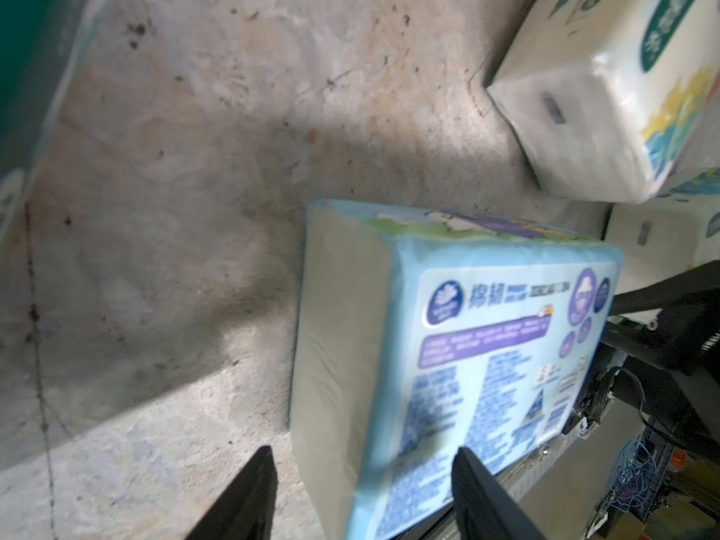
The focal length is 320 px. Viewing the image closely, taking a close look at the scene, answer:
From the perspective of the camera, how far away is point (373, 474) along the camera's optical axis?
0.093 meters

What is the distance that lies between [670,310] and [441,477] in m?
0.170

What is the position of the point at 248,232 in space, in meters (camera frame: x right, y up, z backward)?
(-0.038, 0.012, -0.109)

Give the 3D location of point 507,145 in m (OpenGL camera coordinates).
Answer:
(0.077, 0.061, -0.166)

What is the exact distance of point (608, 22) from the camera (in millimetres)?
103

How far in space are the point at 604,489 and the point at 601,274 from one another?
65.9 cm

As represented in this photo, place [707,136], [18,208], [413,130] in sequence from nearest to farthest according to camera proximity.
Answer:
[18,208] < [413,130] < [707,136]

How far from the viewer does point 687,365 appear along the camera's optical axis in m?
0.190

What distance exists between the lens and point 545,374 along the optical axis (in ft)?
0.441

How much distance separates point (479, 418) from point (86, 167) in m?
0.140

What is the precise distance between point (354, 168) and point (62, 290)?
3.77 inches

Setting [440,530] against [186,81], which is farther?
[440,530]

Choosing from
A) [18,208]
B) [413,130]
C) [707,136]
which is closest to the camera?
[18,208]

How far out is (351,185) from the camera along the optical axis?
12.5 cm

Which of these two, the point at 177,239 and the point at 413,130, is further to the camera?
the point at 413,130

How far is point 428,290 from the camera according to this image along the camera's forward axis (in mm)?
81

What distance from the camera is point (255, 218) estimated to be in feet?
0.357

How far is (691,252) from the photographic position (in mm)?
212

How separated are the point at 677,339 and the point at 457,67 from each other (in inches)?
7.62

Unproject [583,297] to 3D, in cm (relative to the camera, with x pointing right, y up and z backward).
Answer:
(9.4, -1.1, -13.3)

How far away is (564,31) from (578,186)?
66 mm

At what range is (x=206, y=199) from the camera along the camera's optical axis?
0.099m

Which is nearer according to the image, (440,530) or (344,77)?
(344,77)
